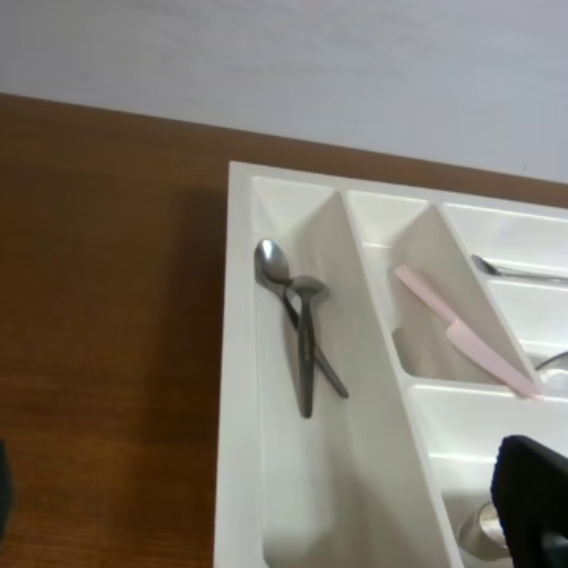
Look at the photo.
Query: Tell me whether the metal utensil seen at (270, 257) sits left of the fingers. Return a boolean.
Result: False
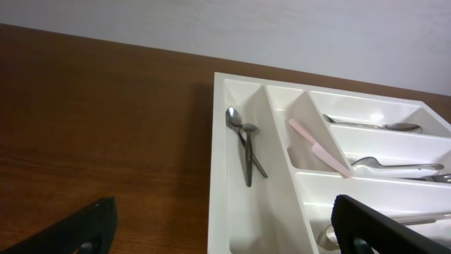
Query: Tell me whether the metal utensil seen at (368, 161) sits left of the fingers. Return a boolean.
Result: False
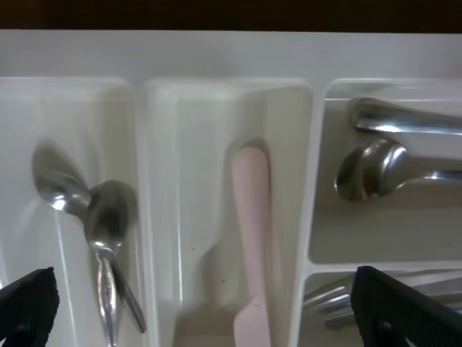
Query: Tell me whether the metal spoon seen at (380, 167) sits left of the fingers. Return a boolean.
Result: False
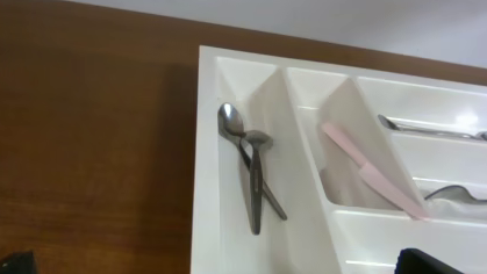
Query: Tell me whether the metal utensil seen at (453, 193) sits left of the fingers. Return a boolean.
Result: False
